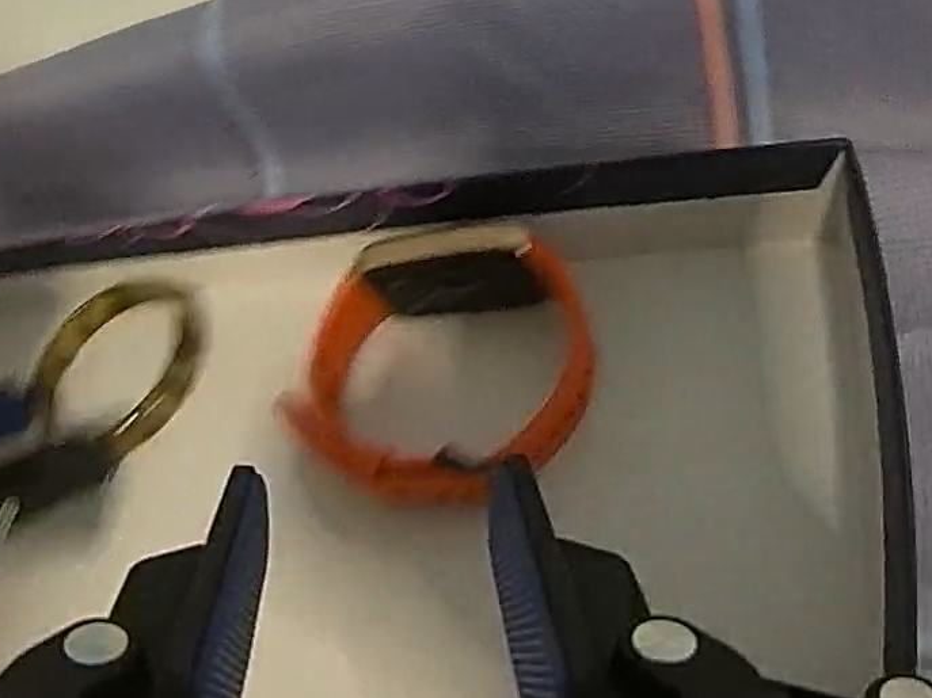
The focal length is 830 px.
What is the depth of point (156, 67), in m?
0.29
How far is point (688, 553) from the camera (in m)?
0.14
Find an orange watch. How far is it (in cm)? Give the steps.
Position in the image: (433, 273)
Opposite edges: (385, 499), (521, 227)
Span in pixels = √((521 − 385)² + (499 − 227)²) = 304 px
Real span ≈ 6.5 cm
Distance from the camera = focal length × real span / span in pixels = 830 × 6.5 / 304 = 17.7 cm
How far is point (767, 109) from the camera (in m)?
0.22
